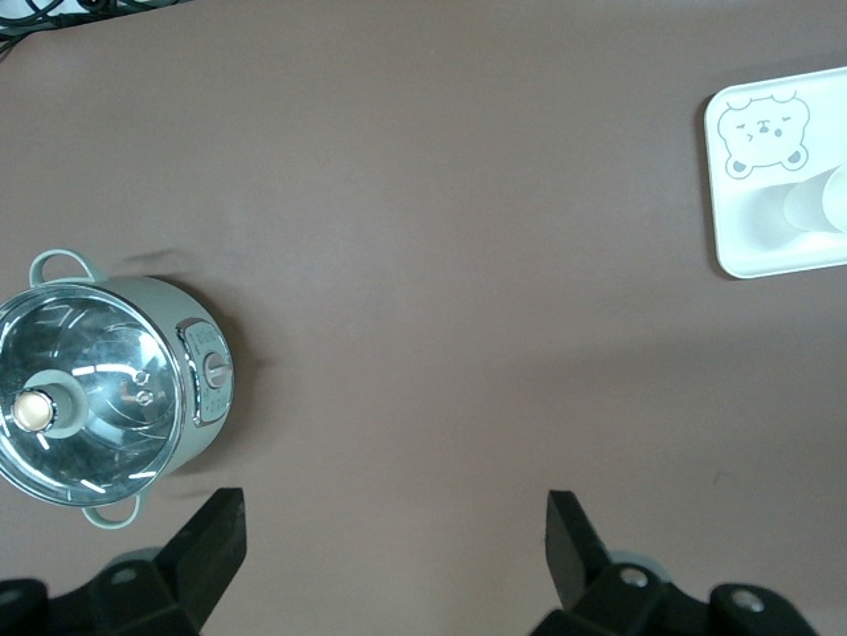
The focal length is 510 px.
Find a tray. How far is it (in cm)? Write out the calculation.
Location: (774, 253)
Opposite edges: (773, 80), (791, 272)
Apparent size = √((791 - 773)² + (272 - 80)²) = 193 px
Real size ≈ 22.4 cm
Depth = focal length × real size / apparent size = 510 × 22.4 / 193 = 59.2 cm
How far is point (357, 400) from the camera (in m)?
0.66
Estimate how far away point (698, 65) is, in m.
0.59
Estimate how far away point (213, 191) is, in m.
0.64
